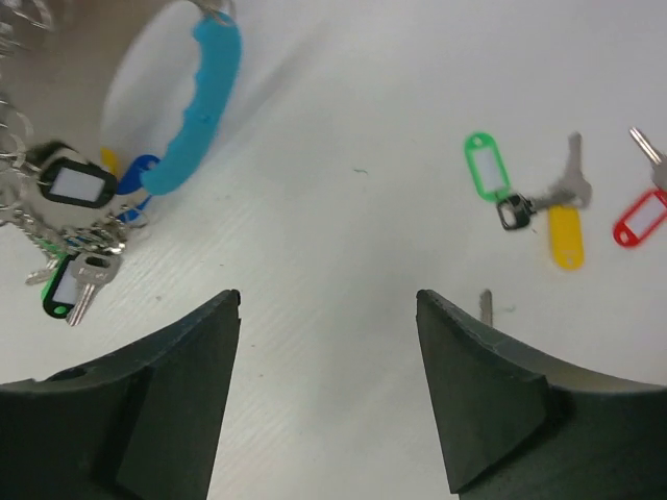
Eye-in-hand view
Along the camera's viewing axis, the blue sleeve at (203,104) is 24.9 centimeters out.
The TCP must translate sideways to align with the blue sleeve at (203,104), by 7.7 centimeters left.
